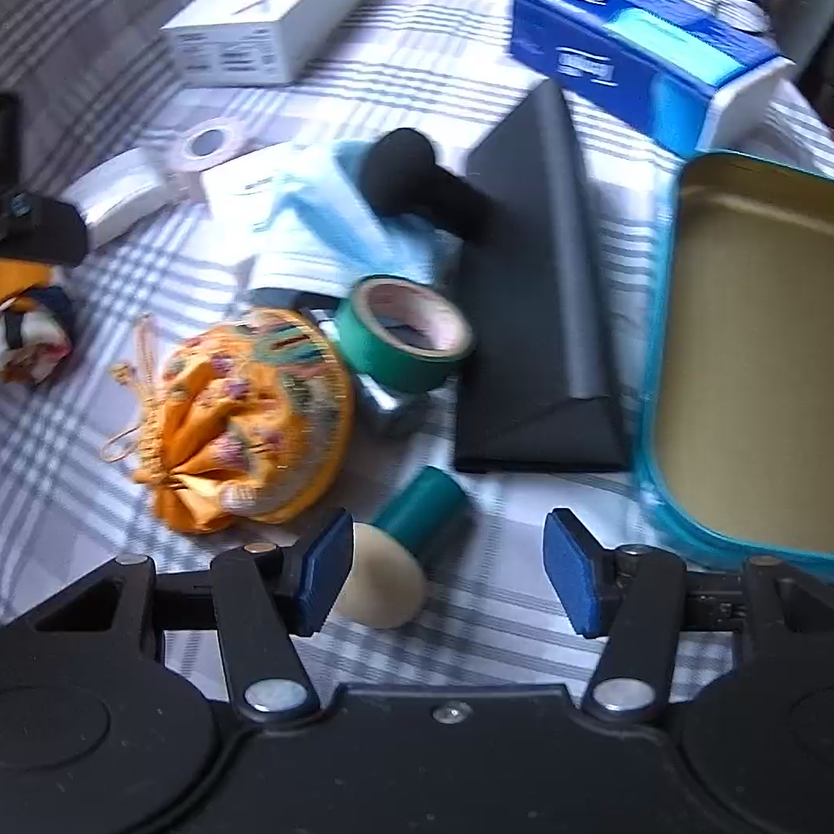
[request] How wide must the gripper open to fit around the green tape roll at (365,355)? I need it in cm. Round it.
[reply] Maybe 5 cm.
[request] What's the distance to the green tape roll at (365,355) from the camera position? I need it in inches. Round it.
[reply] Roughly 8 in from the viewpoint.
